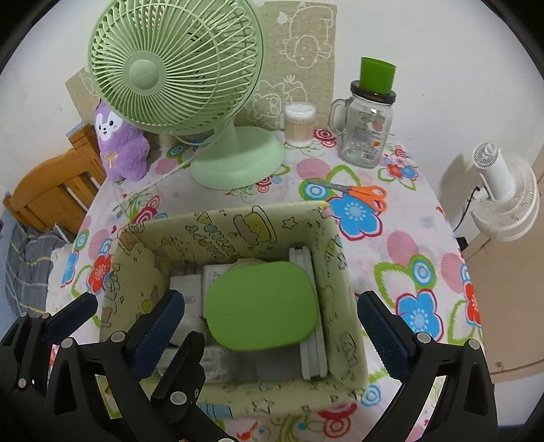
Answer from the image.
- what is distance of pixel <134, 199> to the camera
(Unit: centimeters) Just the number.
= 33.2
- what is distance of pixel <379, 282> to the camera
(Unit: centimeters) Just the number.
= 21.9
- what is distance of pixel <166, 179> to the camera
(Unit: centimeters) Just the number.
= 35.0
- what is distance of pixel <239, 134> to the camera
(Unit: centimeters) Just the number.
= 36.1
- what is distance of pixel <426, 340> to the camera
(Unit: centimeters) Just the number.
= 5.8
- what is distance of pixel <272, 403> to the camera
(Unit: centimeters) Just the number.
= 9.3
